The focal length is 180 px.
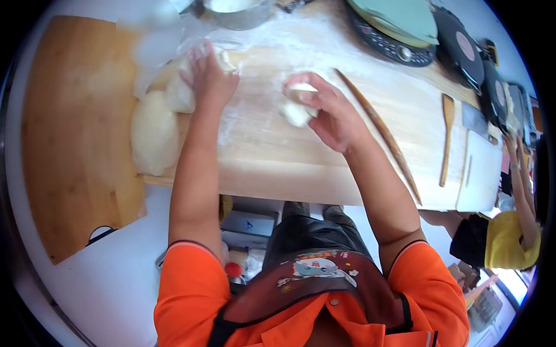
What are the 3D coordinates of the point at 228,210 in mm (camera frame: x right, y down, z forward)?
(-293, 222, 1048)

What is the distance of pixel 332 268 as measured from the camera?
270 mm

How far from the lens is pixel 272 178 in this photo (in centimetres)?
44.3

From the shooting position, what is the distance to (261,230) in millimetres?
1199

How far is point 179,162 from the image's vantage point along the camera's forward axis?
0.297m

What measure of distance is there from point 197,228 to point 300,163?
277mm

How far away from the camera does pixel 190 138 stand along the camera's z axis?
29.9 cm

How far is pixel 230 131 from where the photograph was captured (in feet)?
1.377

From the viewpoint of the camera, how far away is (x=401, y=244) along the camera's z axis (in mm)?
253

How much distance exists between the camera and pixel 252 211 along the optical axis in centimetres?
128.1

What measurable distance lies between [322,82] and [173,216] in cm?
31.7

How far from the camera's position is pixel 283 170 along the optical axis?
1.447ft

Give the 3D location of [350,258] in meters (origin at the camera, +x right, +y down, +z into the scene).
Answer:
(0.132, 0.151, 0.286)

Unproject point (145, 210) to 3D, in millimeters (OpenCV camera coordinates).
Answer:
(-427, 118, 470)
